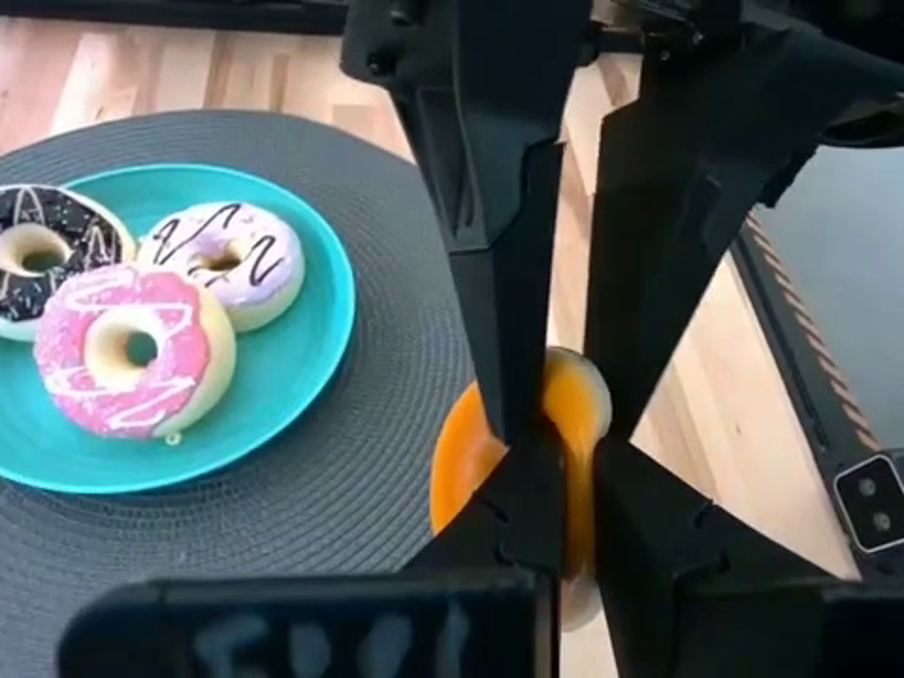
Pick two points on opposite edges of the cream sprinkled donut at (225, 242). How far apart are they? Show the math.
Physical span ≈ 8.6 cm
Opposite edges: (173, 214), (293, 298)
Apparent span = √((293 − 173)² + (298 − 214)²) = 146 px
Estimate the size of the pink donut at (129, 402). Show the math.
Physical span ≈ 8.7 cm
Opposite edges: (134, 266), (134, 437)
Apparent span = 437 − 266 = 171 px
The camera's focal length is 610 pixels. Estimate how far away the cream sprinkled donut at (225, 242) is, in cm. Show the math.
Distance = focal length × physical span / apparent span = 610 × 8.6 / 146 = 35.9 cm
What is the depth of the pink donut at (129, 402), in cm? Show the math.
Distance = focal length × physical span / apparent span = 610 × 8.7 / 171 = 31.0 cm
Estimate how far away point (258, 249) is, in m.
0.348
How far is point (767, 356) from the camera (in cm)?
43.9
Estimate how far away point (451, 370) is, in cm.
39.4
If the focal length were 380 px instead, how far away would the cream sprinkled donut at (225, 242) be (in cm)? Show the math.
Distance = focal length × physical span / apparent span = 380 × 8.6 / 146 = 22.4 cm
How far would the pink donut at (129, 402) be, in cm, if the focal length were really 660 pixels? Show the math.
Distance = focal length × physical span / apparent span = 660 × 8.7 / 171 = 33.6 cm
